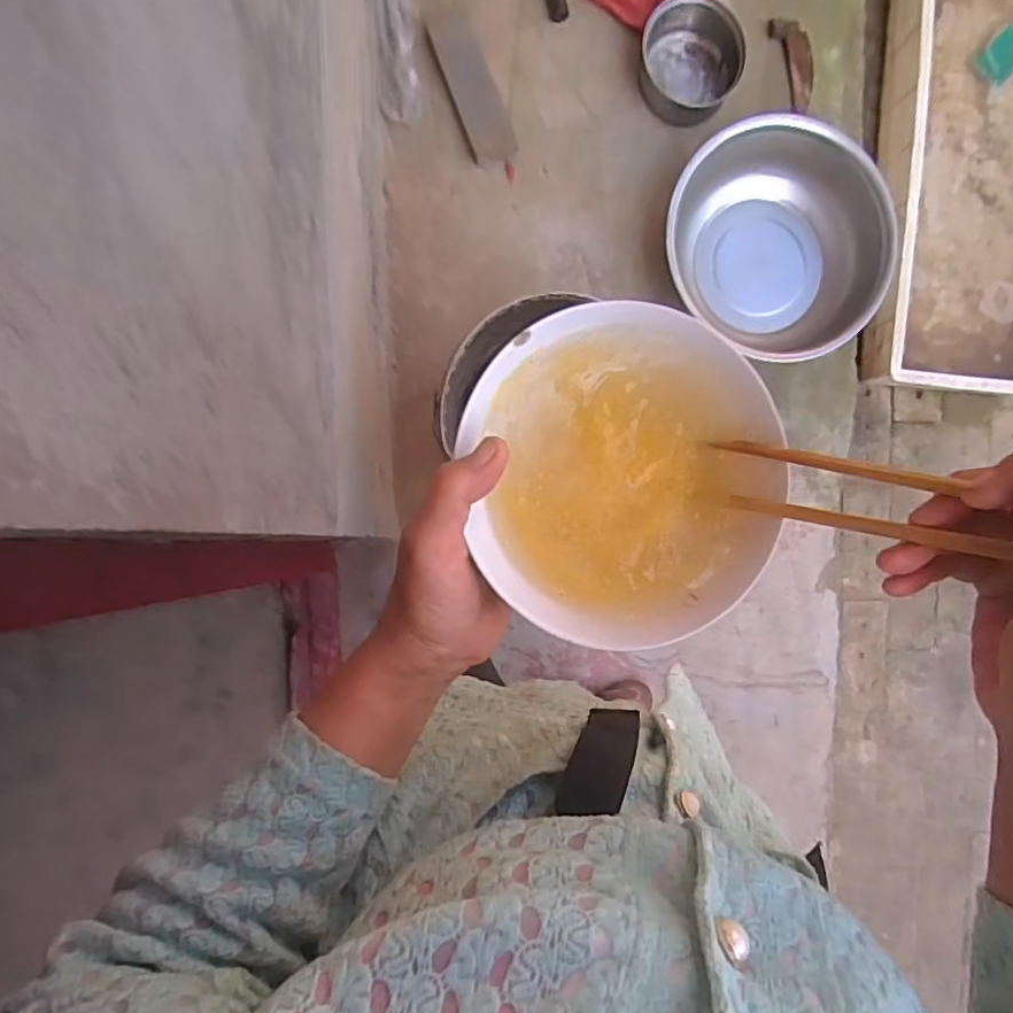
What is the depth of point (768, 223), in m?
1.09
